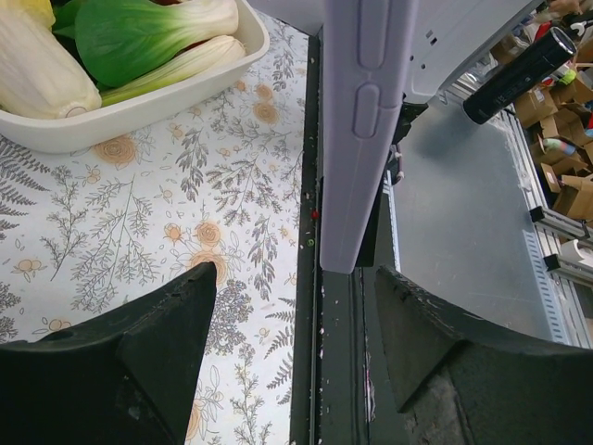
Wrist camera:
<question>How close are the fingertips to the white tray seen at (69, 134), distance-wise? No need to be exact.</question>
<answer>11 in</answer>
